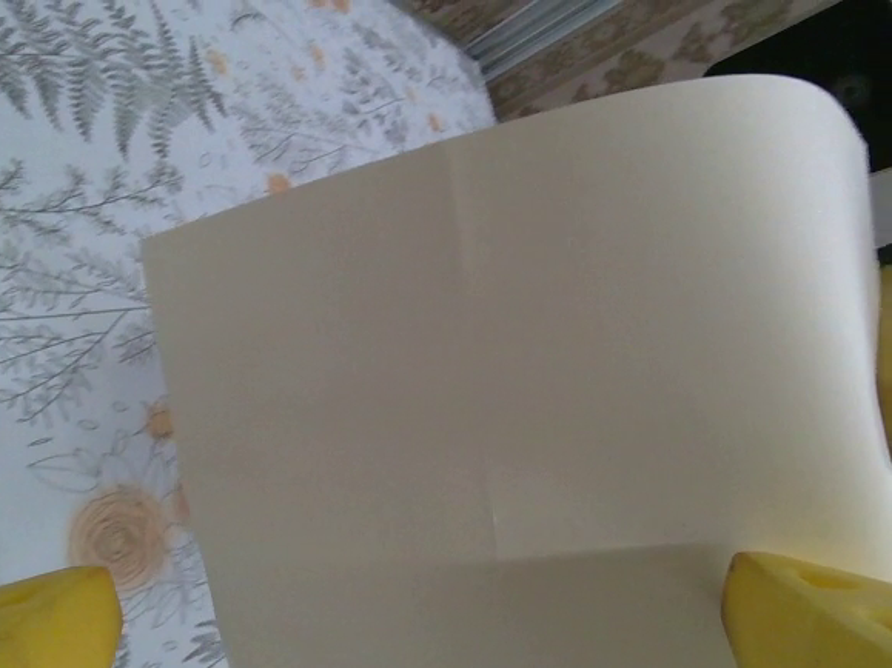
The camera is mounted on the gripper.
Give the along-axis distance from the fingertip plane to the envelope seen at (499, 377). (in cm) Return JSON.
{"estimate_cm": 2.7}
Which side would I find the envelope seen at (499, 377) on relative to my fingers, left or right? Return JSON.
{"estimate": "right"}
